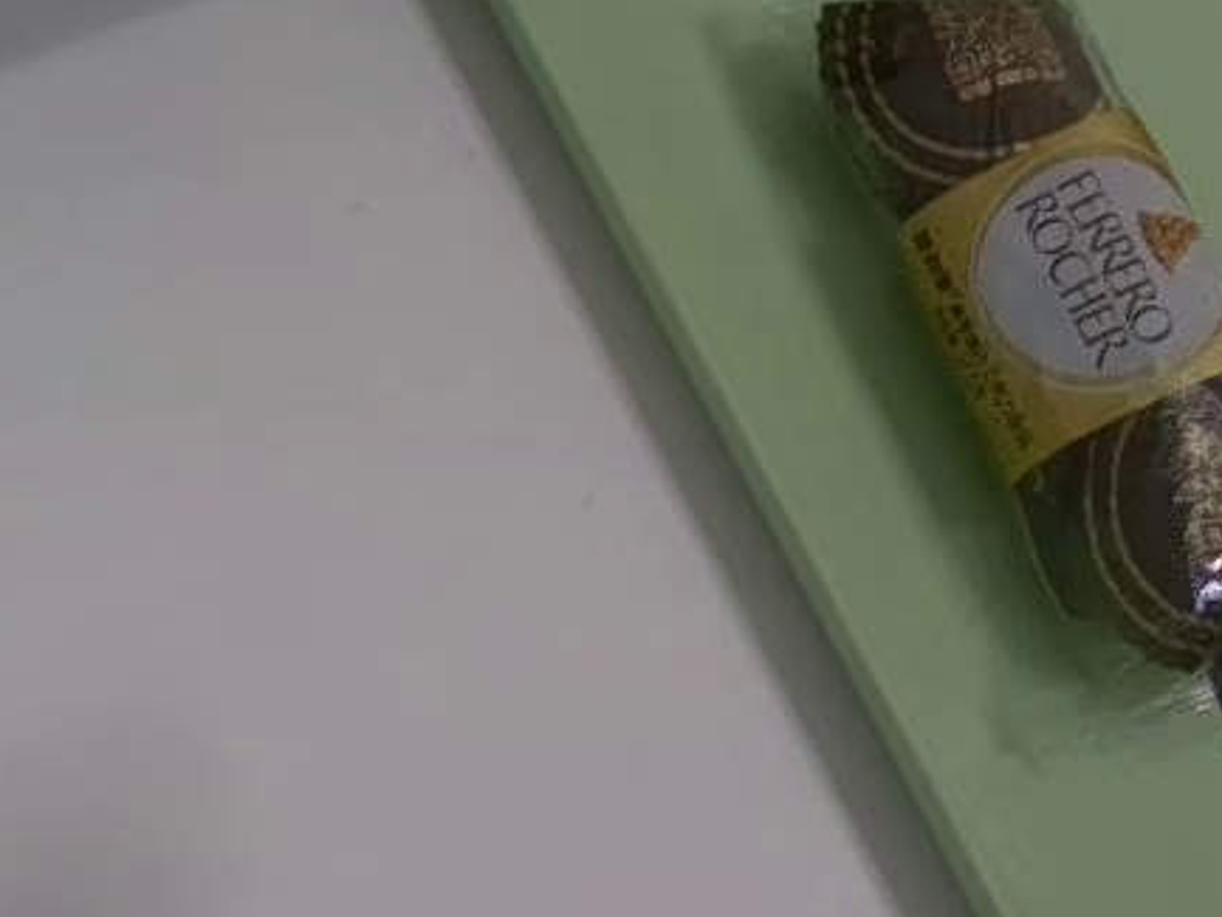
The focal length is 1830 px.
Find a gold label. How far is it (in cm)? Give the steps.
Location: (1071, 280)
Endpoints: (1013, 159), (1135, 411)
Size in pixels = √((1135 − 1013)² + (411 − 159)²) = 280 px
Actual size ≈ 4.1 cm
Distance from the camera = focal length × actual size ÷ size in pixels = 1830 × 4.1 ÷ 280 = 26.8 cm
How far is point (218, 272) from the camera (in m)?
0.287
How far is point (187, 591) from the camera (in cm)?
27.2
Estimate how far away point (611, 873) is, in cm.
26.6
